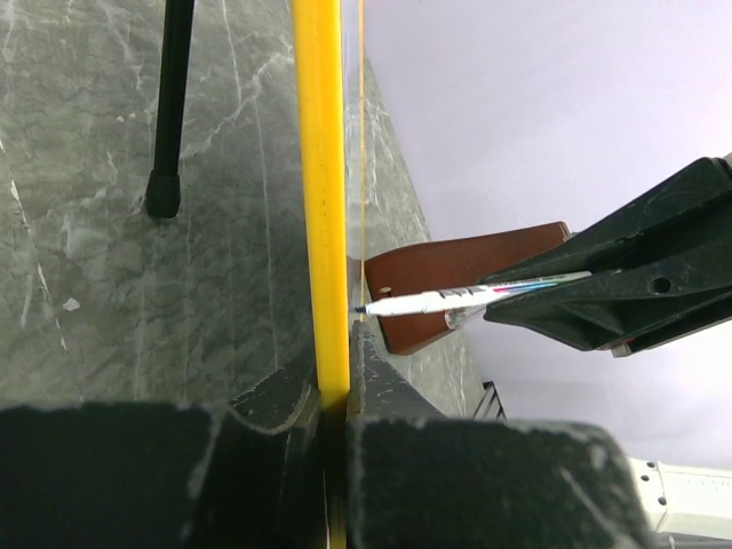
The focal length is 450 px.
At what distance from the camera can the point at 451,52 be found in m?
0.72

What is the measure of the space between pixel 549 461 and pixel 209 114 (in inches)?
14.09

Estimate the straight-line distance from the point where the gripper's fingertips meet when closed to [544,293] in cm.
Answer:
11.6

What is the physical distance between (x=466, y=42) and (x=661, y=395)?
619mm

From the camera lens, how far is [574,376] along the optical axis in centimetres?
70.8

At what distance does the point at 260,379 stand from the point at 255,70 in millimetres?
288

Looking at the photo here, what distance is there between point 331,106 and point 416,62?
2.496ft

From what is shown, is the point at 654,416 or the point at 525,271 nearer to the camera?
the point at 525,271

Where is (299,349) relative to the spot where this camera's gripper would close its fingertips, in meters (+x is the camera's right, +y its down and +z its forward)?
(-0.044, 0.037, 0.192)

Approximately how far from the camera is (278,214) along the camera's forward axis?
0.38 metres

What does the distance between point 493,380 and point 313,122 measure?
75.5 centimetres

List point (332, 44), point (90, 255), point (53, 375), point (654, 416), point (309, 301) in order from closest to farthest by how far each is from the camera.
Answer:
point (332, 44) → point (53, 375) → point (90, 255) → point (309, 301) → point (654, 416)

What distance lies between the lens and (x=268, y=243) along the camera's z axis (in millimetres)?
349

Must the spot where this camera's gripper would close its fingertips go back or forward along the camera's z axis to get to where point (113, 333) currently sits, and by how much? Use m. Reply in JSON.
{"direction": "forward", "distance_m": 0.070}

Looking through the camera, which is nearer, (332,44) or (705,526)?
(332,44)

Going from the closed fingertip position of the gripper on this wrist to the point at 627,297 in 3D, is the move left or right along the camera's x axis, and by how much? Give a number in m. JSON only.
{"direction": "right", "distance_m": 0.129}

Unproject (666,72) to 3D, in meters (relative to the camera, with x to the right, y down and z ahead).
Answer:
(0.412, -0.280, 0.605)

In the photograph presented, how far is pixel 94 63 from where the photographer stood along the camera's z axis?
10.17 inches

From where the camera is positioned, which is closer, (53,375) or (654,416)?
(53,375)

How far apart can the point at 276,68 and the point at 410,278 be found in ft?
0.83

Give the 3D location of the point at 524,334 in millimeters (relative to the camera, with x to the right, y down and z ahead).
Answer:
(262, 93, 731)

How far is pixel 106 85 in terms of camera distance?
26.2cm

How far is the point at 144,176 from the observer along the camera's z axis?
26.5cm

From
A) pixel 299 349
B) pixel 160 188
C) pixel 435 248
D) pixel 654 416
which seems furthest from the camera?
pixel 654 416

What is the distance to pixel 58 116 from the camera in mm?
229

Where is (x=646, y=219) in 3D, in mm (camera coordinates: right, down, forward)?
(136, -28, 214)

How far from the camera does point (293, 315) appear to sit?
0.35 m
